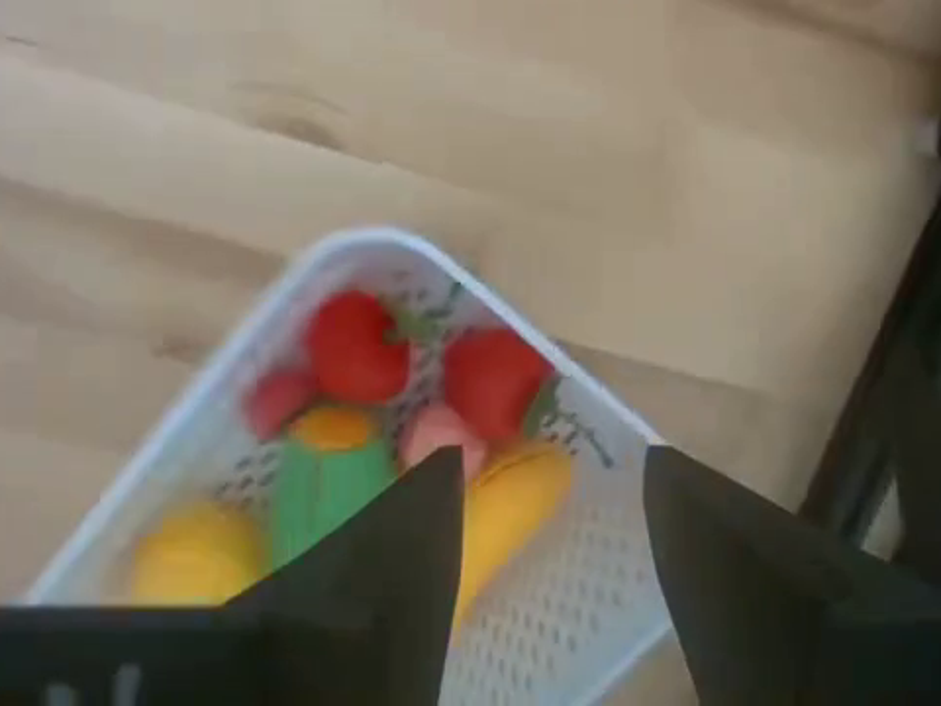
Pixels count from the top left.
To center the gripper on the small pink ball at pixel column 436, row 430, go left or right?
left
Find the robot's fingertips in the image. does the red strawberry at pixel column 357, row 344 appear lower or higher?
higher
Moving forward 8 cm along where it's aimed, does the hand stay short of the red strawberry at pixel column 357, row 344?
yes
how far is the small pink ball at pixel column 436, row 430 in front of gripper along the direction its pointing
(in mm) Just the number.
116
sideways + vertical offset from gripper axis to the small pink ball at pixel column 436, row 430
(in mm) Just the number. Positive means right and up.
-36, -54
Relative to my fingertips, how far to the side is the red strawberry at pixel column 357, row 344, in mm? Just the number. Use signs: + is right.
-61
